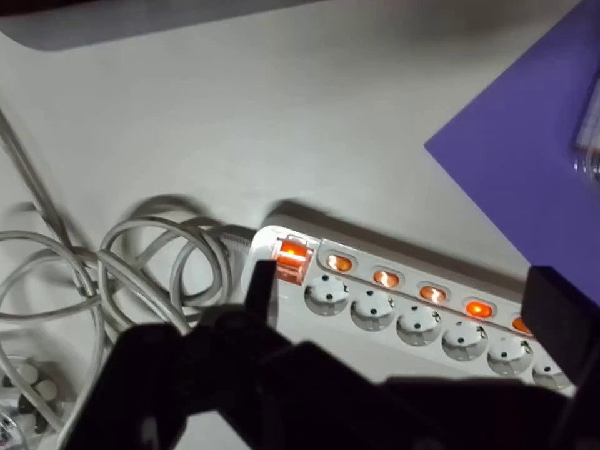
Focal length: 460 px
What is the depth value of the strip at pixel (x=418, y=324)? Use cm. 40.6 centimetres
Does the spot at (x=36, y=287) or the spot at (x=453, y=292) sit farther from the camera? the spot at (x=36, y=287)
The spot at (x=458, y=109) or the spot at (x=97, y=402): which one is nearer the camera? the spot at (x=97, y=402)
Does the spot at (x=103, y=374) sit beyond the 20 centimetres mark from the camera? no
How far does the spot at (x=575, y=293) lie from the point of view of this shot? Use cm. 13.3 centimetres
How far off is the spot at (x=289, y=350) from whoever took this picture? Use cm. 9.6 centimetres
